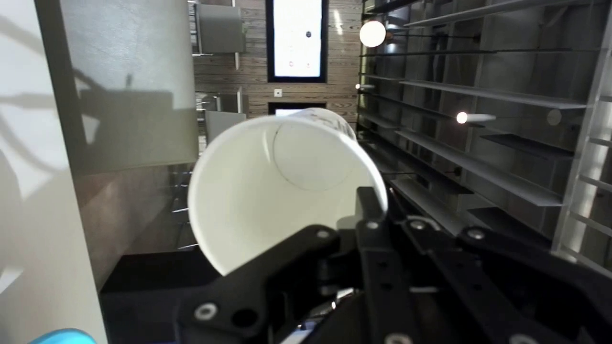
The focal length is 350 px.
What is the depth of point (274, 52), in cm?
348.1
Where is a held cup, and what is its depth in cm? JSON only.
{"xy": [268, 210], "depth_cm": 21.0}
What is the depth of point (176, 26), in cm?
51.3
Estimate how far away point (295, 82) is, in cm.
365.2
